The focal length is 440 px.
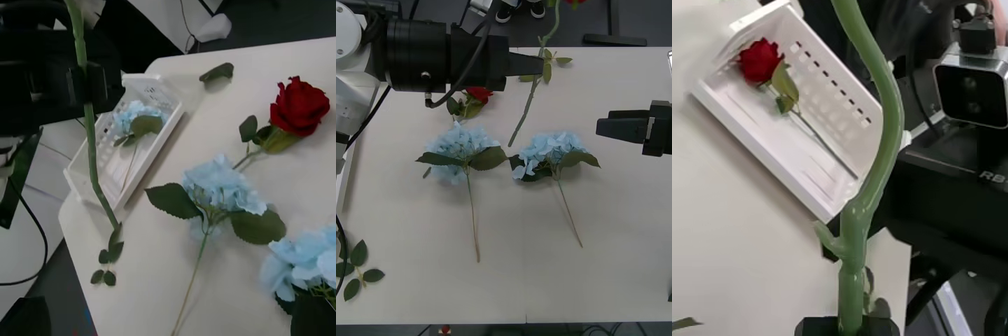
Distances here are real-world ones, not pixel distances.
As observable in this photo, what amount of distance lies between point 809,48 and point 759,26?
0.145 m

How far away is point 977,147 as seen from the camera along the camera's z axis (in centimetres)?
27.3

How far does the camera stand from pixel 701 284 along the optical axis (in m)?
0.486

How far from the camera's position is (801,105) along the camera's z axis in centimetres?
84.0

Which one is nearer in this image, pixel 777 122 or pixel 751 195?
pixel 751 195

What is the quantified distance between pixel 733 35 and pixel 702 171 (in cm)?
18.6

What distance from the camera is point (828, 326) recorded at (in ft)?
0.332

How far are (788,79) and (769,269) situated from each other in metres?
0.329

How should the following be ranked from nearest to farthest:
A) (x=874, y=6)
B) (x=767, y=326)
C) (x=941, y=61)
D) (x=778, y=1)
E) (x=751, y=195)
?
(x=941, y=61), (x=767, y=326), (x=751, y=195), (x=778, y=1), (x=874, y=6)

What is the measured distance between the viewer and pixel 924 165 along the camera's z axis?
0.845 feet

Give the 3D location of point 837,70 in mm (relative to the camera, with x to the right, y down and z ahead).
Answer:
(-5, -187, 820)

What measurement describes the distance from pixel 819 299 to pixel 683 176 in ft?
0.792

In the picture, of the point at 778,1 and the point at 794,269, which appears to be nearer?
the point at 794,269

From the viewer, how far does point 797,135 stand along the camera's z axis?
30.03 inches

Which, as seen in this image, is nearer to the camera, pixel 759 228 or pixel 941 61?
pixel 941 61

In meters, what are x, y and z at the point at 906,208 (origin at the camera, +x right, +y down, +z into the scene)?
(0.040, 0.024, 0.271)

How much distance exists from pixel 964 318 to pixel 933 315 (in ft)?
0.558

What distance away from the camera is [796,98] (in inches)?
29.93

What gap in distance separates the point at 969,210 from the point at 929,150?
4.8cm

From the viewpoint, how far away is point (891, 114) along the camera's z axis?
10.4 cm

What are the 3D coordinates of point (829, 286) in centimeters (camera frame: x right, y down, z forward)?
(-1.4, 16.4, 63.8)

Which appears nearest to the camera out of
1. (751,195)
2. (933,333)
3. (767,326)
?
(767,326)

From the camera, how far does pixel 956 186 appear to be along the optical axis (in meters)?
0.245
